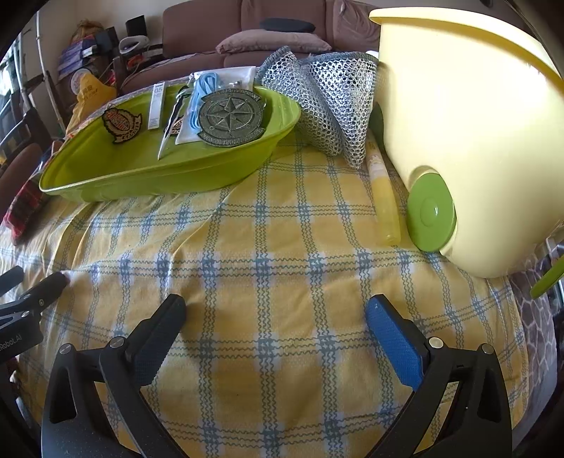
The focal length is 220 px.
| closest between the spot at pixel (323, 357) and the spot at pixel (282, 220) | the spot at pixel (323, 357) |
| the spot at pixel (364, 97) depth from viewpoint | 13.3 cm |
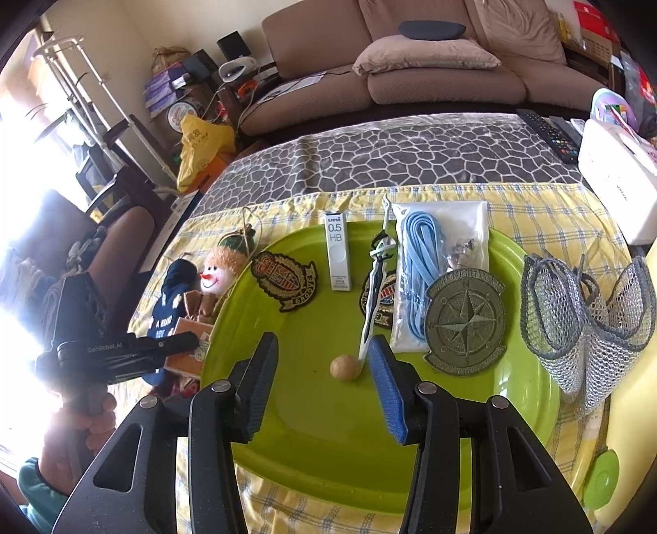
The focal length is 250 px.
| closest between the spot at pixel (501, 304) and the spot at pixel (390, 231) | the spot at pixel (501, 304) |
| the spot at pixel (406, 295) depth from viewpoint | 19.8 cm |
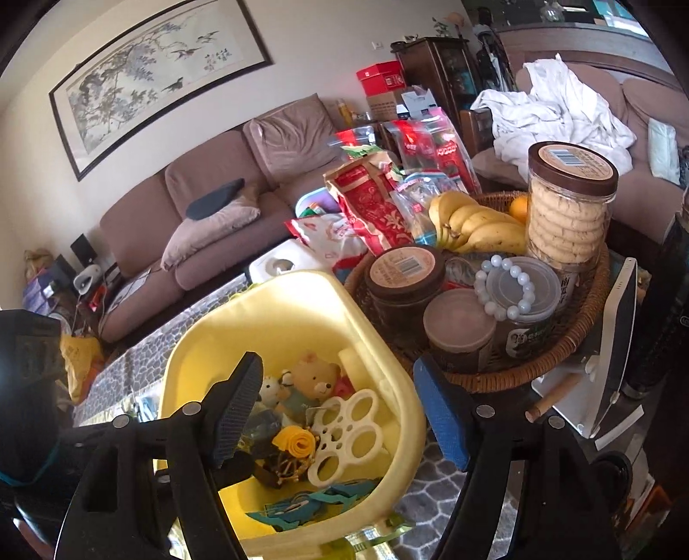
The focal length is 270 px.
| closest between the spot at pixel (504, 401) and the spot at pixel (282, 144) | the spot at pixel (504, 401) |
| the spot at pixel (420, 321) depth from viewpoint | 28.9 cm |
